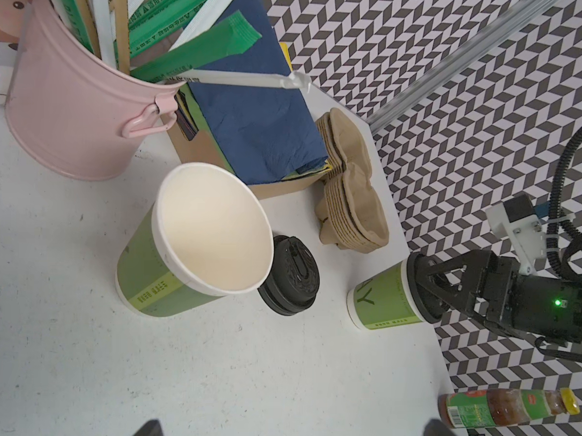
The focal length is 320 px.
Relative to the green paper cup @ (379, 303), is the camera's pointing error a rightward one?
no
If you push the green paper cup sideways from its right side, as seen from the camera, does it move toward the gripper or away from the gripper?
toward the gripper
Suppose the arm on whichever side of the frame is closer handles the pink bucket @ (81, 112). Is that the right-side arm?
no
